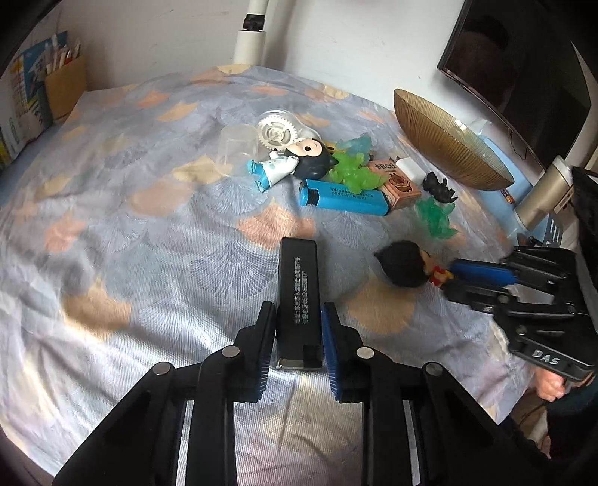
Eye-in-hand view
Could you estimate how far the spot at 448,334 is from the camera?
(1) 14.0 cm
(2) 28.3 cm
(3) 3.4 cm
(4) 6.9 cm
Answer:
(1) 14.0 cm
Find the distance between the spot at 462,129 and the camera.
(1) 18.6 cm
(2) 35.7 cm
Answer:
(2) 35.7 cm
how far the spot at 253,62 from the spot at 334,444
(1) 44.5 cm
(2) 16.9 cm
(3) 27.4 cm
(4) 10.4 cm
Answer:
(1) 44.5 cm
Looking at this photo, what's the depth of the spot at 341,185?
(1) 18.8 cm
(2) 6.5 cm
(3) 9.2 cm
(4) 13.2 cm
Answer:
(1) 18.8 cm
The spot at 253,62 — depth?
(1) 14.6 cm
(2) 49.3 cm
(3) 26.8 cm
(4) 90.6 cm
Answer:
(3) 26.8 cm
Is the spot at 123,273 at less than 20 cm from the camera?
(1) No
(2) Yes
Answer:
(2) Yes
